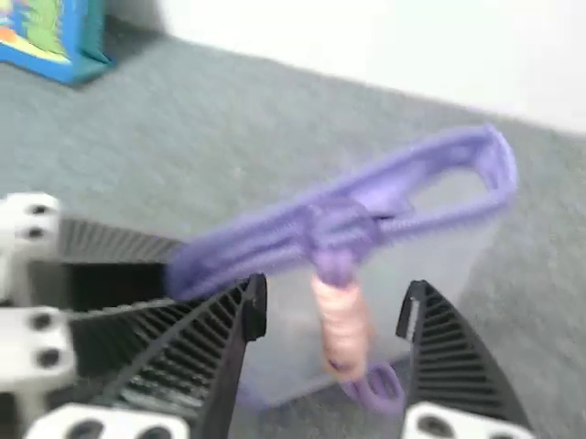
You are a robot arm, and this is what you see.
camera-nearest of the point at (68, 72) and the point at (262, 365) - the point at (262, 365)
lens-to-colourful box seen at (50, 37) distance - 52 cm
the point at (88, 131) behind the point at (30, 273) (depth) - 38 cm
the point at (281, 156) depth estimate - 44 cm
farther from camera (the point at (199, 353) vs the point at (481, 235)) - the point at (481, 235)
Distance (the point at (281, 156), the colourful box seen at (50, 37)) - 35 cm
